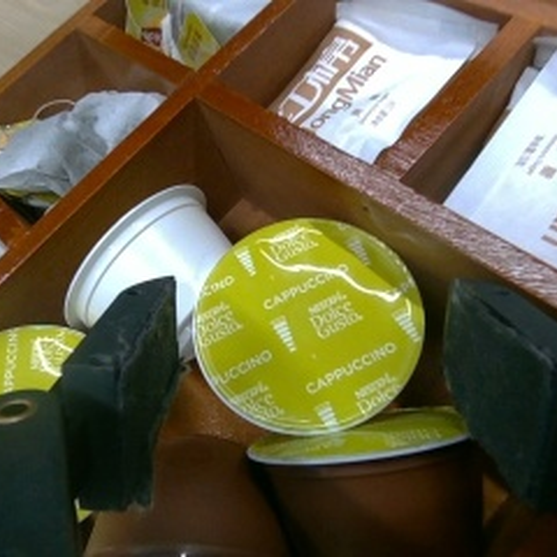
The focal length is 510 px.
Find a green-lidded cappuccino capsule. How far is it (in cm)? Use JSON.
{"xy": [305, 323], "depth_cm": 11.6}
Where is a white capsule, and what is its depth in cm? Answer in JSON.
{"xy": [149, 249], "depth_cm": 12.3}
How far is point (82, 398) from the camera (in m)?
0.07
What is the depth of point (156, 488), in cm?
9.4
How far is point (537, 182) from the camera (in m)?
0.11
